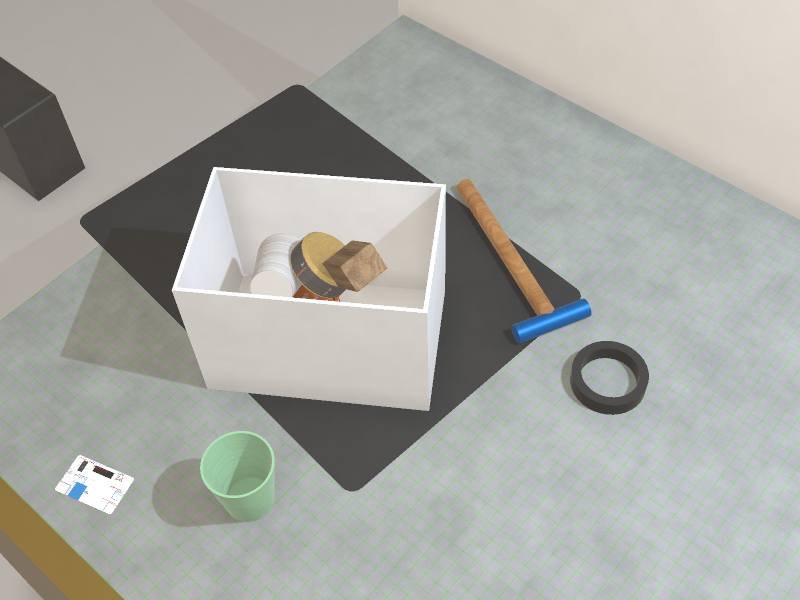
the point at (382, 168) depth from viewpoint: 1.6 meters.
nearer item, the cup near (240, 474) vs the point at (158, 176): The cup near (240, 474).
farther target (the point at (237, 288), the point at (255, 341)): The point at (237, 288).
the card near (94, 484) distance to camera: 1.2 meters.
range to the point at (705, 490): 1.2 meters.
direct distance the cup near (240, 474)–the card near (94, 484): 0.2 meters.
